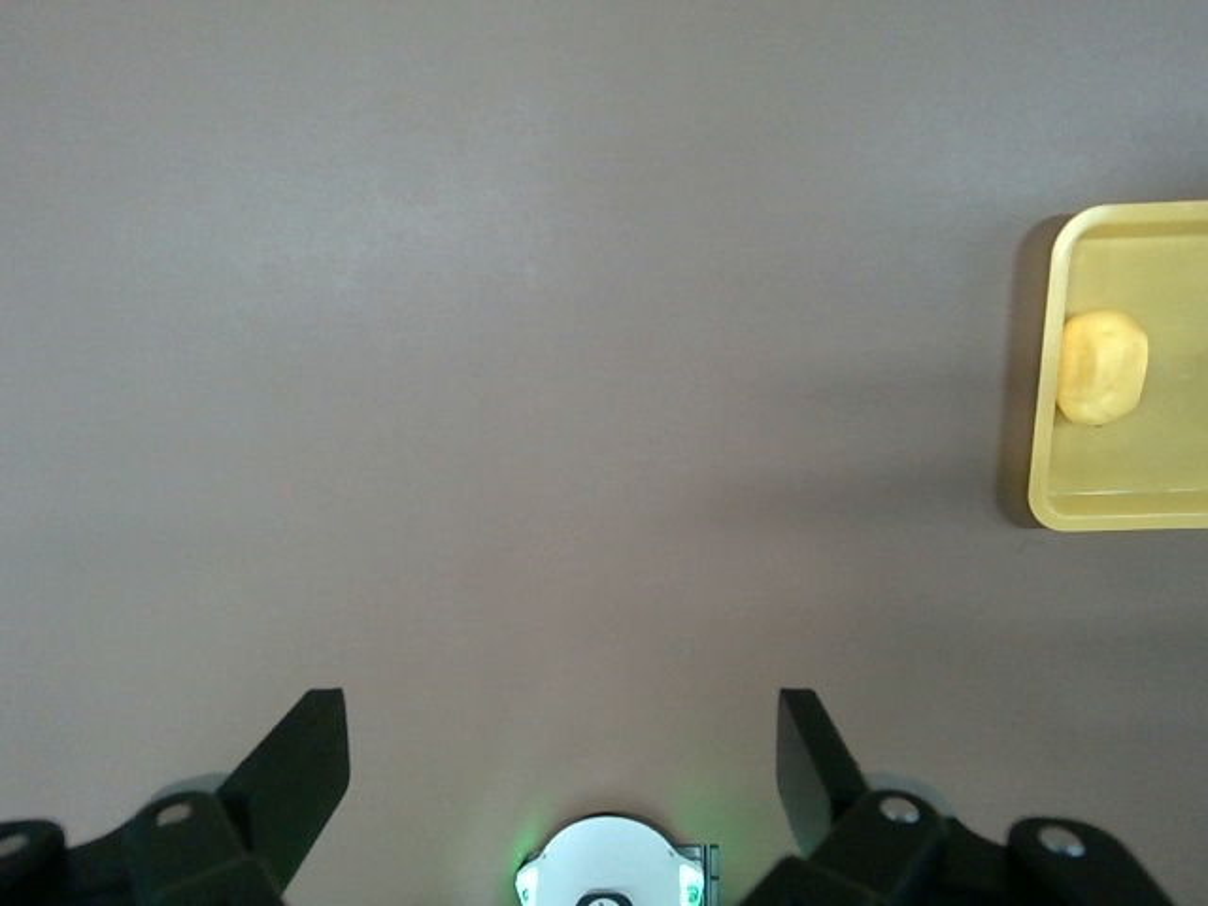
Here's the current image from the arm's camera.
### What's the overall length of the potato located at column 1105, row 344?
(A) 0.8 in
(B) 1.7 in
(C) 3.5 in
C

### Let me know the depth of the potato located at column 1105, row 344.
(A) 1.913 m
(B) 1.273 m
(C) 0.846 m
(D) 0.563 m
D

